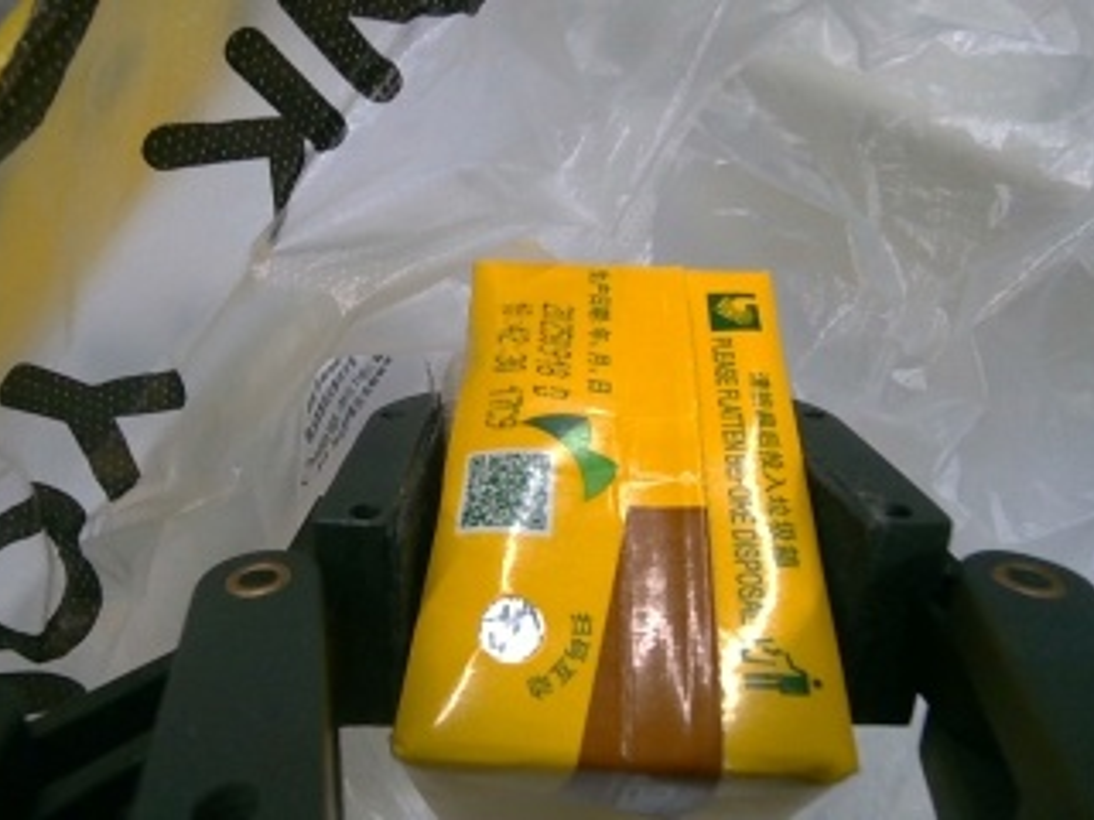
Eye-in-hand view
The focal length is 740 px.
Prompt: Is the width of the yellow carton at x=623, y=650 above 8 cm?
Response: nope

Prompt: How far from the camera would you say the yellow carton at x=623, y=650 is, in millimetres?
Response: 73 mm, roughly.

